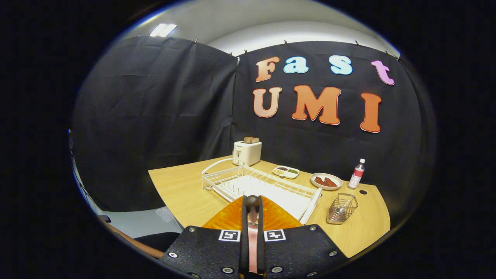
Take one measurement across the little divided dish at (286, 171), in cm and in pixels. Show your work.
Physical span ~ 15.3 cm
Opposite edges: (272, 169), (298, 174)
Span in pixels = sqrt((298 - 272)**2 + (174 - 169)**2) = 26 px
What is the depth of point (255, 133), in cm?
112.6
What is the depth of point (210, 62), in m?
0.991
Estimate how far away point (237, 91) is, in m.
1.231
